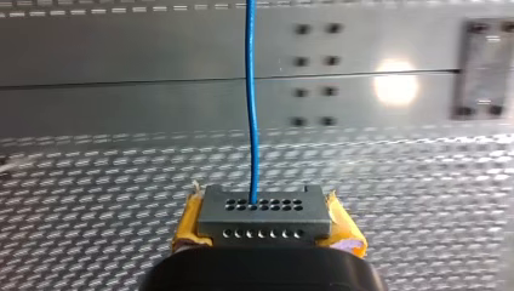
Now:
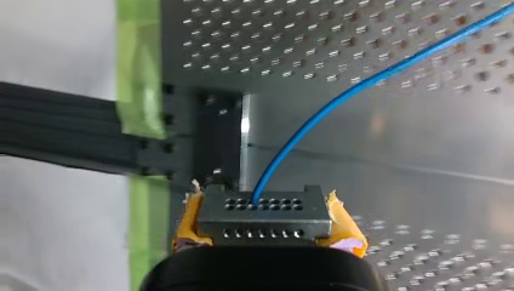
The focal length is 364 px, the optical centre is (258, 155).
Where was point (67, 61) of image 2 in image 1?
out of view
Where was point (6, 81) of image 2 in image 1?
out of view
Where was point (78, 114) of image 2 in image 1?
out of view
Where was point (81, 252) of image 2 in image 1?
out of view
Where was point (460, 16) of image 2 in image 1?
out of view
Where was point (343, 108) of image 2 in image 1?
out of view
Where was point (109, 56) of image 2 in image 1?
out of view
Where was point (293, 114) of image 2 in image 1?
out of view
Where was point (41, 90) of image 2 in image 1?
out of view
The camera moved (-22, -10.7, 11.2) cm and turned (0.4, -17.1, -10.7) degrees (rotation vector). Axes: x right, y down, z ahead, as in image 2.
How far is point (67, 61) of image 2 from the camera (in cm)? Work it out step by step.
Match in image 1: out of view, so can't triangulate
Estimated depth ≈ 40.0 cm
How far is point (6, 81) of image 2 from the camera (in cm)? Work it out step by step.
Match in image 1: out of view, so can't triangulate
Estimated depth ≈ 43.7 cm
